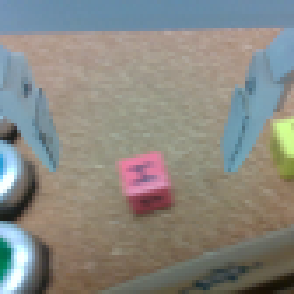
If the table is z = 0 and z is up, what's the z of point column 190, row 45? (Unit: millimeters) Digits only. 0
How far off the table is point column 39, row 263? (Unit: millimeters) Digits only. 22
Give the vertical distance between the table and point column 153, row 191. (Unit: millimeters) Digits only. 31
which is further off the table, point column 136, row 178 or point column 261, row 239 point column 136, row 178
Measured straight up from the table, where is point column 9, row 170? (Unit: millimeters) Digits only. 39
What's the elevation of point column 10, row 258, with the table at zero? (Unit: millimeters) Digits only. 36
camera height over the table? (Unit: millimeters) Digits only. 297
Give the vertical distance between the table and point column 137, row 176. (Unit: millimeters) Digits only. 35
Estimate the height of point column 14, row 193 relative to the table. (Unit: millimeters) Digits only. 28
